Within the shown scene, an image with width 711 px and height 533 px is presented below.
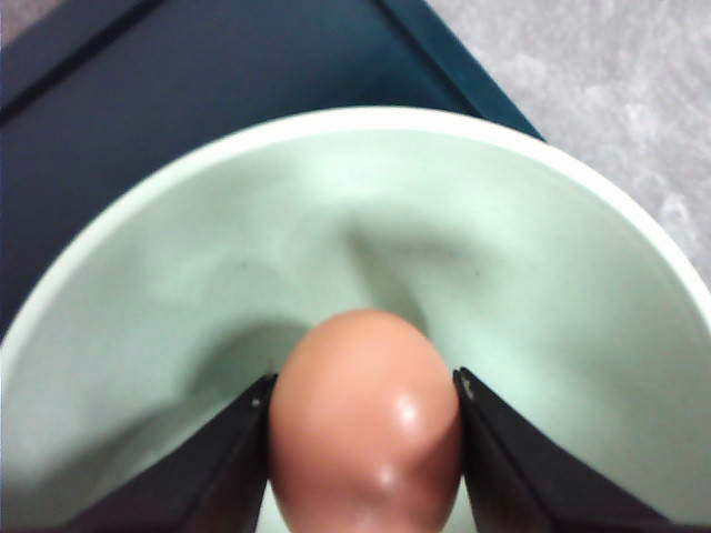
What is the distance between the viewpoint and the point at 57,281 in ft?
0.261

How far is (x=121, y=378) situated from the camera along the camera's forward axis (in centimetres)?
9.9

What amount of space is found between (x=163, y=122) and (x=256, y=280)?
0.055 meters

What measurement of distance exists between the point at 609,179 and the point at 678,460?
8.7 centimetres

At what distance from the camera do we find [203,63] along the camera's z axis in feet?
0.456

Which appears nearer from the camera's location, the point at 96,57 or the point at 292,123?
the point at 292,123

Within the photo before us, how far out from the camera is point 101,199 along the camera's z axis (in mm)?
134

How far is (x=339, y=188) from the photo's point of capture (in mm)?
99

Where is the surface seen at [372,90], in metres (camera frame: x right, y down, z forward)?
(0.001, -0.050, 0.145)

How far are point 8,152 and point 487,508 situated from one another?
0.143m

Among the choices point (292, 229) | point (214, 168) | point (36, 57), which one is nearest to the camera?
point (214, 168)

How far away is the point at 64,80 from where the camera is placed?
0.134m

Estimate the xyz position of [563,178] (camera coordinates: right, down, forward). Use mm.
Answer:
(34, -15, 88)

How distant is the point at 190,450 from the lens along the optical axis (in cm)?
8.8

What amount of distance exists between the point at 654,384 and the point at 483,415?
0.034 metres

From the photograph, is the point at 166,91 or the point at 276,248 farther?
the point at 166,91

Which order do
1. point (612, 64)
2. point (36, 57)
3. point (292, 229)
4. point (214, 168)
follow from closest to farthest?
1. point (214, 168)
2. point (292, 229)
3. point (36, 57)
4. point (612, 64)

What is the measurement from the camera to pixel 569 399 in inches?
4.62

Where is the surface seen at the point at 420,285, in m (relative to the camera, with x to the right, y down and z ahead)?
(0.013, 0.005, 0.131)

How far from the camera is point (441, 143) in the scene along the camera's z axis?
0.287 feet

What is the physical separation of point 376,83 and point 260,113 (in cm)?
3.4
